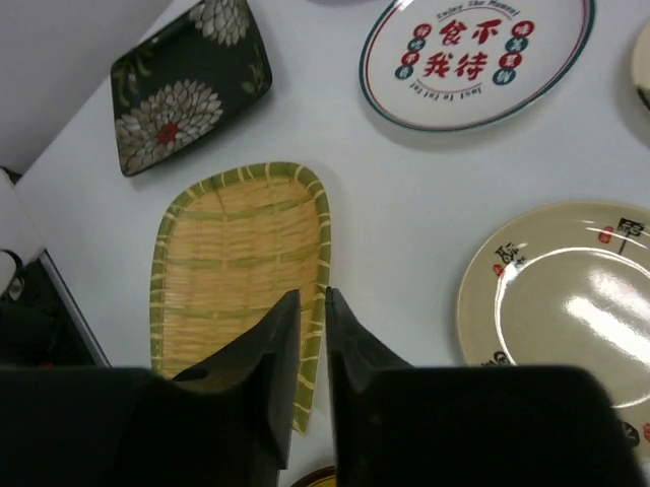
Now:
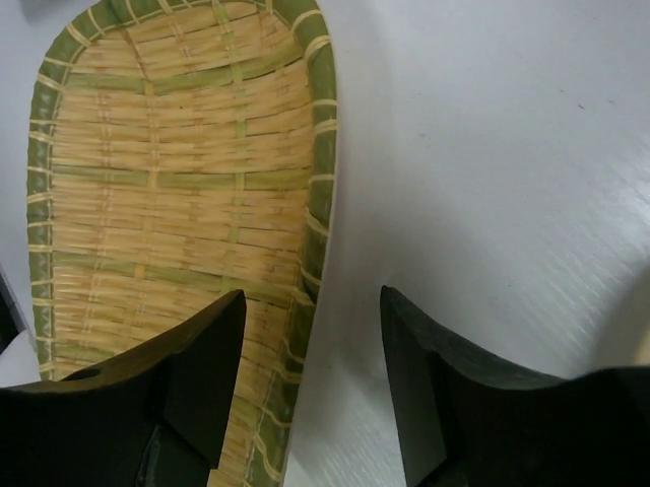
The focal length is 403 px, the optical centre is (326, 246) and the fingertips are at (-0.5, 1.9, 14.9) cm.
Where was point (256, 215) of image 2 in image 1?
[288, 273]
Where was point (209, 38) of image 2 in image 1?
[262, 193]
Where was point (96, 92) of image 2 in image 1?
[195, 221]
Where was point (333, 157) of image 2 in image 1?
[329, 235]
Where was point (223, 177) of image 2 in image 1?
[268, 258]
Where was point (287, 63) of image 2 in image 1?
[304, 201]
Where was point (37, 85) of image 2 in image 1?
[163, 218]
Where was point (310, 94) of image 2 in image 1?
[316, 213]
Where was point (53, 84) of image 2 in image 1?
[172, 217]
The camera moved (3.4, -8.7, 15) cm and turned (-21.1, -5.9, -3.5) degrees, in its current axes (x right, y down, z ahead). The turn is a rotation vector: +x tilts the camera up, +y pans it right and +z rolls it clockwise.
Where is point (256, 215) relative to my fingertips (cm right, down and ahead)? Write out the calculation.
Same point in image 1: (288, 273)
Lens distortion: small
With the camera's turn undone = (288, 273) rotated by (21.1, 5.9, 3.5) degrees = (332, 120)
Disparity in y = 120 - 215 = -95 px
Pixels from centre = 120 - 246 = -126 px
Depth = (focal length × move down - pixels from centre × move ahead) / disparity = (403 × (-8.7) - (-126) × 15) / (-95) = (-3506.1 - (-1890)) / (-95) = -1616.1 / (-95) = 17.0 cm
Right of the camera = (x - centre x) × depth / focal length = (256 - 326) × 17.0 / 403 = -3.0 cm
Down from the camera = (y - centre y) × depth / focal length = (215 - 246) × 17.0 / 403 = -1.3 cm
From the fingertips = (right, down, depth) - fingertips = (-3.0, -1.3, 17.0) - (-0.5, 1.9, 14.9) = (-2.5, -3.2, 2.1) cm
Between the fingers? no
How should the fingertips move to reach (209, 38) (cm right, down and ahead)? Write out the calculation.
Same point in image 1: (262, 193)
Lens distortion: small
With the camera's turn undone = (262, 193) rotated by (21.1, 5.9, 3.5) degrees = (308, 25)
Disparity in x = 308 - 209 = 99 px
Pixels from centre = 308 - 326 = -18 px
Depth = (focal length × move right - pixels from centre × move ahead) / disparity = (403 × 3.4 - (-18) × 15) / 99 = (1370.2 - (-270)) / 99 = 1640.2 / 99 = 16.6 cm
Right of the camera ≈ -4.9 cm
Down from the camera ≈ -8.7 cm
From the fingertips = (right, down, depth) - fingertips = (-4.9, -8.7, 16.6) - (-0.5, 1.9, 14.9) = (-4.4, -10.6, 1.7) cm
Between the fingers? no
